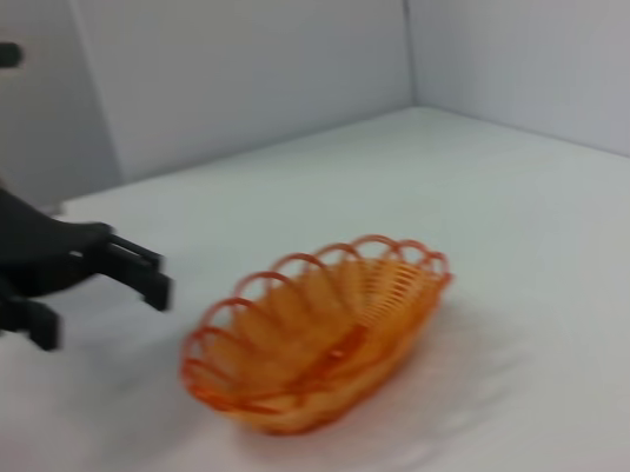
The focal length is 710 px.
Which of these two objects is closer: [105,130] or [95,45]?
[95,45]

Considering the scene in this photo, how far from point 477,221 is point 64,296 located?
0.34m

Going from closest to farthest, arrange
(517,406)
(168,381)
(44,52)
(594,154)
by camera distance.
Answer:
1. (517,406)
2. (168,381)
3. (594,154)
4. (44,52)

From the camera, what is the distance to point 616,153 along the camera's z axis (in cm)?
66.2

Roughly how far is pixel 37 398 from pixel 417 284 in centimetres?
24.8

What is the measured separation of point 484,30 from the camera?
31.09 inches

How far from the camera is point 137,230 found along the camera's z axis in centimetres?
71.0

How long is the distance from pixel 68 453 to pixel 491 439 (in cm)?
22.6

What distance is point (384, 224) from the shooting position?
608 mm

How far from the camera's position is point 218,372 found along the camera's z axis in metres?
0.41

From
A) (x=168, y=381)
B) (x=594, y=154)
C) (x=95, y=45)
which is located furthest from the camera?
(x=95, y=45)

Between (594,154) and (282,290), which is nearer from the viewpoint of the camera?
(282,290)

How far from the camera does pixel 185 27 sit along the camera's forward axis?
0.85 metres

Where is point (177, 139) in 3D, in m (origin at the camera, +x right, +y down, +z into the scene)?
(-0.169, -0.118, 0.886)

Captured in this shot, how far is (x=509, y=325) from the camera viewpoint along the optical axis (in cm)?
42.8

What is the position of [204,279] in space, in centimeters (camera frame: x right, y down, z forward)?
(-8.8, 3.5, 57.1)

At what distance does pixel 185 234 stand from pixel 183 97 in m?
0.26

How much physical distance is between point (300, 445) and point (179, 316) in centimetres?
18.9

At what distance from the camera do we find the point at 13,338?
1.761ft

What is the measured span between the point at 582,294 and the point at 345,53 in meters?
0.56

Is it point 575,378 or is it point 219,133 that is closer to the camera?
point 575,378

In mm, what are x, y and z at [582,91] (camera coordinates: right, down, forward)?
(254, -138, 679)

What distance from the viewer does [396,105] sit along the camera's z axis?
3.175ft
